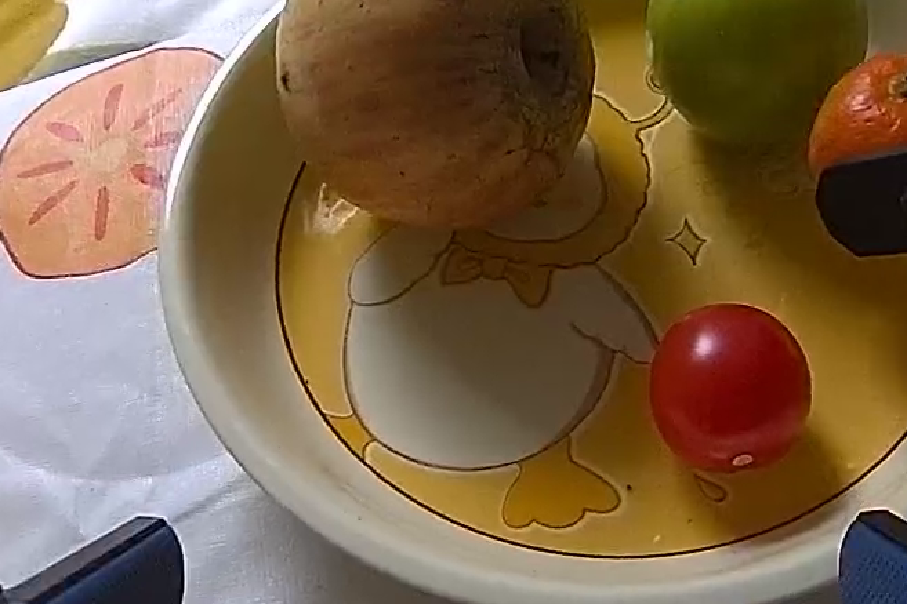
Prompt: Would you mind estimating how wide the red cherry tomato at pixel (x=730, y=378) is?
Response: 1.2 inches

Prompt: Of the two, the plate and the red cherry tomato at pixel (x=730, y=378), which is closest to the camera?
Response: the red cherry tomato

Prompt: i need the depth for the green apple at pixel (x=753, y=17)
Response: 8.5 inches

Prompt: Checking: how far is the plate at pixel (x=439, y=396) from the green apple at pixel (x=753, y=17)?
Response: 4.2 inches

